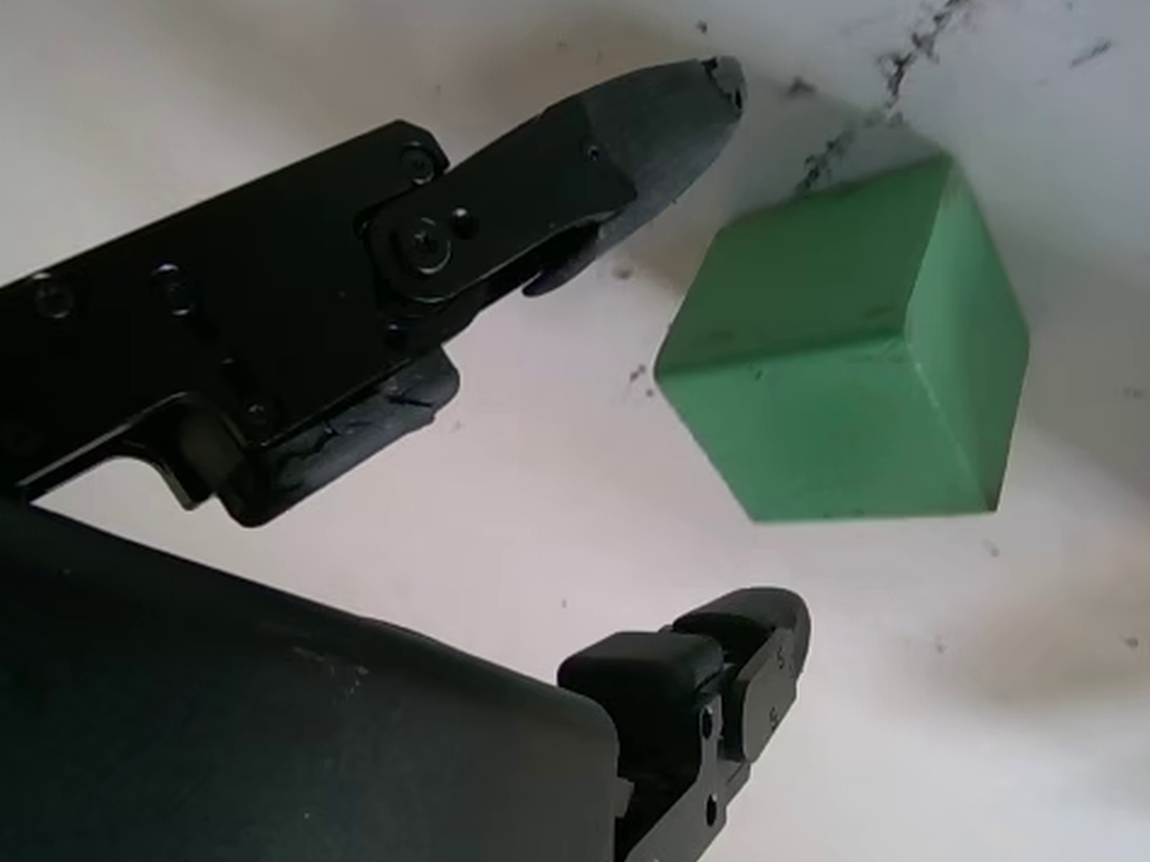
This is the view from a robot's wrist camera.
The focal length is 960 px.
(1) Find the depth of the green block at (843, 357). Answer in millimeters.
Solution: ~150 mm
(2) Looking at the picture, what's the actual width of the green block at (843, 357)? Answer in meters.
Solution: ~0.069 m
